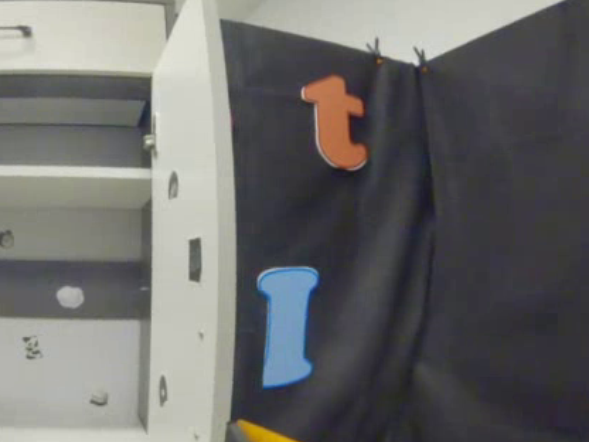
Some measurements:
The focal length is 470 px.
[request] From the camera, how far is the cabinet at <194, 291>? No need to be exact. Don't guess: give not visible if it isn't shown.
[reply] 15 inches
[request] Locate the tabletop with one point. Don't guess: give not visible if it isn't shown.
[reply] not visible
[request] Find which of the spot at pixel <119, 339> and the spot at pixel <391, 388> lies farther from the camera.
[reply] the spot at pixel <391, 388>
